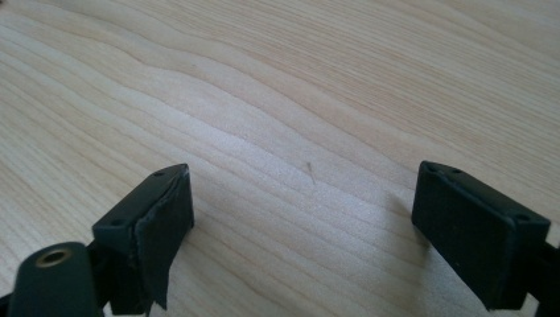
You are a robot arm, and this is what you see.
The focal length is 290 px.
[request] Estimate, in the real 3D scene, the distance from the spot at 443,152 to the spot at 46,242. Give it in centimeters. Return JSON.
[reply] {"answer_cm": 15.3}
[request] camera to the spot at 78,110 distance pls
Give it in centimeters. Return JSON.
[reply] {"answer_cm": 12.6}
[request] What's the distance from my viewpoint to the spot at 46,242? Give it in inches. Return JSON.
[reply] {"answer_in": 3.9}
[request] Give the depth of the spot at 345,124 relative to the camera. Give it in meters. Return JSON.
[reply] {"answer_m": 0.123}
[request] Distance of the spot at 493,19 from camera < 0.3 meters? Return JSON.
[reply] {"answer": true}
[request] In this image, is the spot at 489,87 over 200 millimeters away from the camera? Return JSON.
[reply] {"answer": false}
